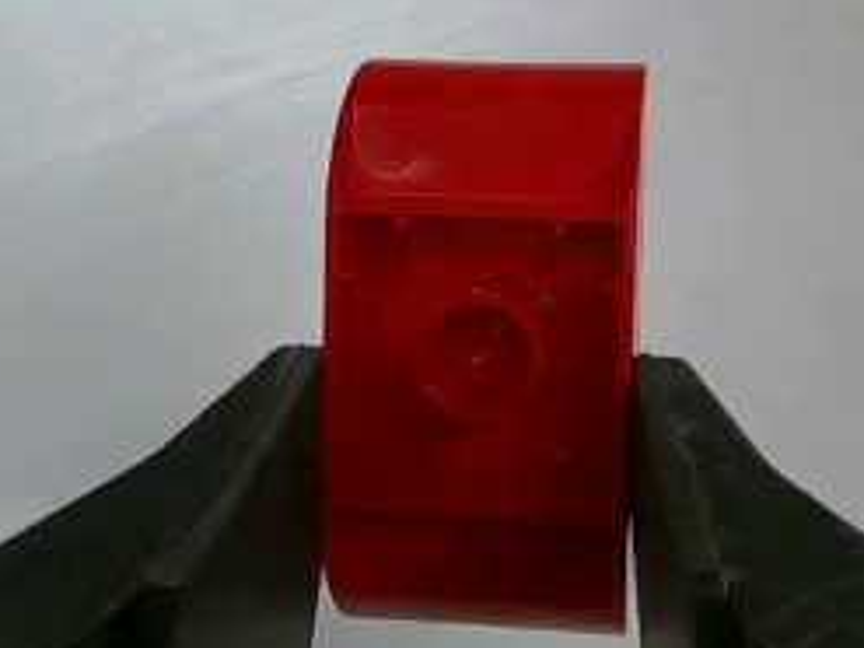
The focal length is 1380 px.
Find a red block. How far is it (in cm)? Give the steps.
Pixel: (480, 180)
Endpoints: (468, 619), (490, 66)
Apparent size = √((490 − 468)² + (619 − 66)²) = 553 px
True size ≈ 5.9 cm
Depth = focal length × true size ÷ apparent size = 1380 × 5.9 ÷ 553 = 14.7 cm
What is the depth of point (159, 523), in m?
0.096
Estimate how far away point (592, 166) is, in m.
0.141
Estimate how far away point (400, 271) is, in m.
0.141
